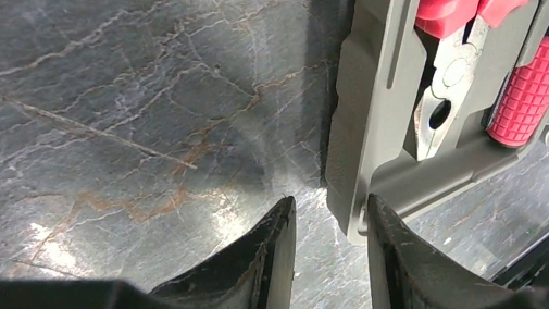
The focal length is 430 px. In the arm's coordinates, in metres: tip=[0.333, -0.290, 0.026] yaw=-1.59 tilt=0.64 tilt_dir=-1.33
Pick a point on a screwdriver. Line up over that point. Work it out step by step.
Screwdriver: pixel (531, 87)
Where the gripper would land: (330, 205)
Offset right in the image ≈ 0.099 m
Offset up in the image ≈ 0.015 m
Image right, in the arm's axes = (cos(yaw), sin(yaw)) = (cos(-1.59), sin(-1.59)) = (-0.019, -1.000)
Image up, in the arm's axes = (-sin(yaw), cos(yaw)) = (1.000, -0.019)
Move = offset right × image right + offset up × image up = 0.099 × (-0.019, -1.000) + 0.015 × (1.000, -0.019) = (0.013, -0.099) m
Goal = tip + move = (0.333, -0.290) + (0.013, -0.099) = (0.346, -0.389) m
Distance to move = √(0.013² + (-0.099)²) = 0.100 m
Already lined up (within 0.02 m)? 0.100 ≥ 0.02, so no
